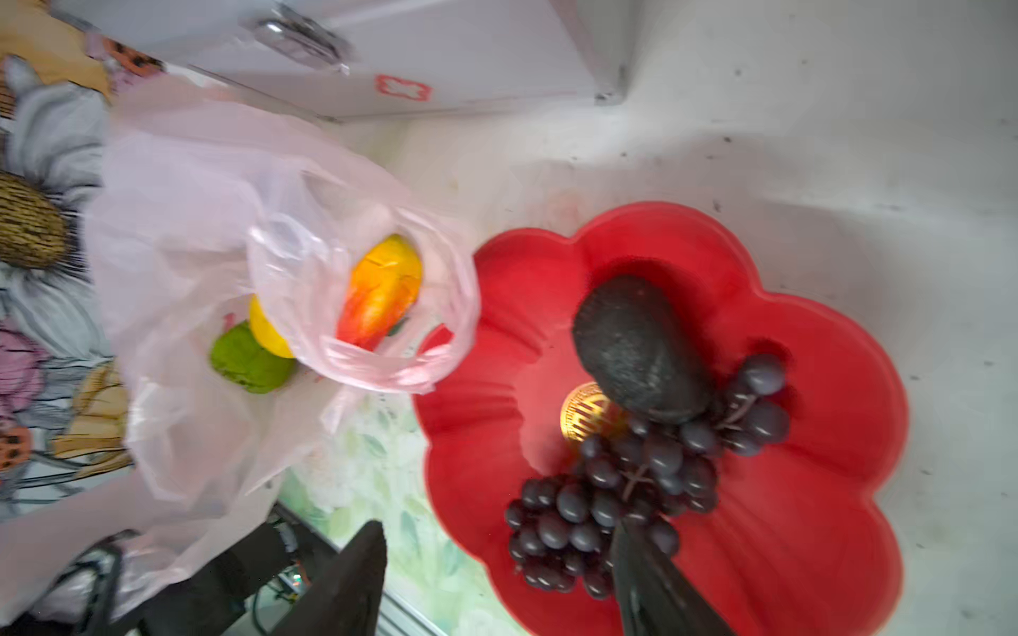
- the avocado near (638, 354) est. width: 0.05 metres
